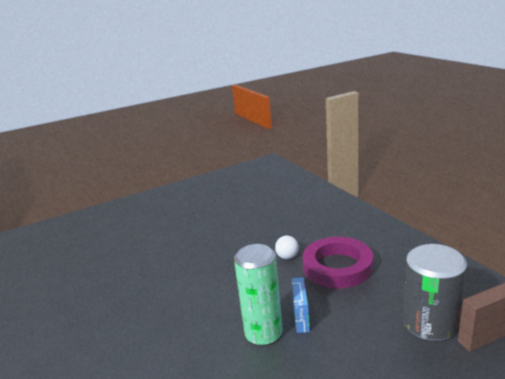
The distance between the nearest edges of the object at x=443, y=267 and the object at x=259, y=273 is 0.17 m.
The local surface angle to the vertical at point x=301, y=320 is 0 degrees.
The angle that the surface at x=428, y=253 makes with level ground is 0 degrees.
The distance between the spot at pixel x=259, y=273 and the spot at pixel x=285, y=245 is 0.22 m.
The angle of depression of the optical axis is 25 degrees.
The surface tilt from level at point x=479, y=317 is 90 degrees.
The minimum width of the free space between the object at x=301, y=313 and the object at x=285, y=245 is 0.11 m.
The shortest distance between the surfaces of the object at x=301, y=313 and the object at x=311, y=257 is 0.05 m.
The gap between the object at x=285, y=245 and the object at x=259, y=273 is 0.15 m.
